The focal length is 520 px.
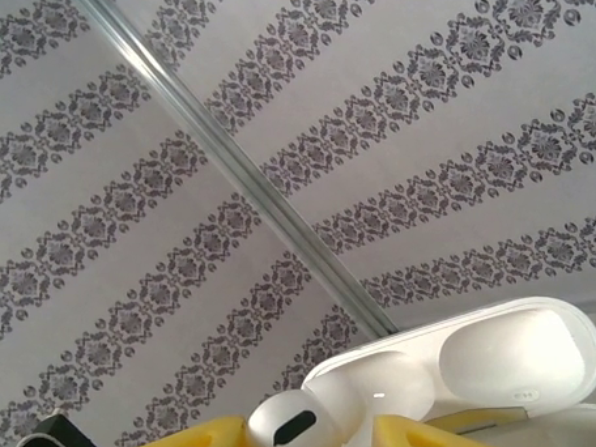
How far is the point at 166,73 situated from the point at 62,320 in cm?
41.7

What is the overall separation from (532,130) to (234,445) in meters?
0.551

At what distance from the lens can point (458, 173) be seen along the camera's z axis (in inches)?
25.25

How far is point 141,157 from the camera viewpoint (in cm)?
81.0

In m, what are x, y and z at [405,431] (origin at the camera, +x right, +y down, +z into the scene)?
(0.017, 0.033, 0.080)

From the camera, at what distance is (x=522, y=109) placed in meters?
0.538

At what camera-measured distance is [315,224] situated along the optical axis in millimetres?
887

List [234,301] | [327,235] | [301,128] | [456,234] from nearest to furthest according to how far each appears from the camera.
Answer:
[456,234] < [301,128] < [234,301] < [327,235]

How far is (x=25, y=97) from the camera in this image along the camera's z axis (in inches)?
29.22

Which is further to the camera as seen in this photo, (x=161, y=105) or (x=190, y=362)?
(x=161, y=105)

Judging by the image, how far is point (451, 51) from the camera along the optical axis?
54.6 centimetres

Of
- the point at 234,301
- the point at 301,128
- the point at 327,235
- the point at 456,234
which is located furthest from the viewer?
the point at 327,235

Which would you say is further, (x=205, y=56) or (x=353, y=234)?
(x=353, y=234)

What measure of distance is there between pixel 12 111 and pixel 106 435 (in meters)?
0.466

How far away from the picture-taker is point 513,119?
55.3 cm

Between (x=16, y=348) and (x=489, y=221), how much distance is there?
24.80 inches

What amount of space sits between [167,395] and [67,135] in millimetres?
406

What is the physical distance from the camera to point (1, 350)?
2.120 ft

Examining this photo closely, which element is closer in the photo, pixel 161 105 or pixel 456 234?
pixel 456 234

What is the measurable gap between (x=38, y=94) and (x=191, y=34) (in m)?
0.237

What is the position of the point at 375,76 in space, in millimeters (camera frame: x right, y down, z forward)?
(94, -176, 624)

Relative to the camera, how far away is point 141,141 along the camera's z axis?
0.816 meters

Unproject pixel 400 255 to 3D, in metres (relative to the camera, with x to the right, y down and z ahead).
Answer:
(0.162, 0.051, 0.808)
